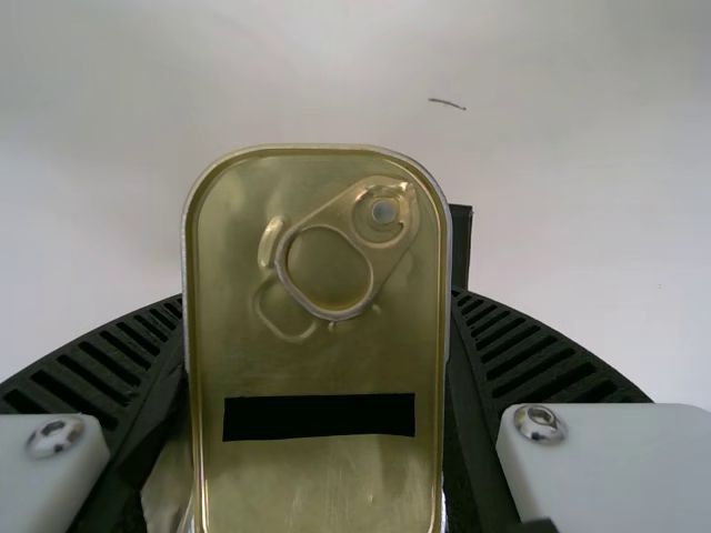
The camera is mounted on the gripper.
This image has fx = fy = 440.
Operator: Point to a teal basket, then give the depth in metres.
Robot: Teal basket not found.
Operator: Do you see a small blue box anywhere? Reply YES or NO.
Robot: NO.
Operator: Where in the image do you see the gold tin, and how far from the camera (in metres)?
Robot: <317, 361>, 0.092 m
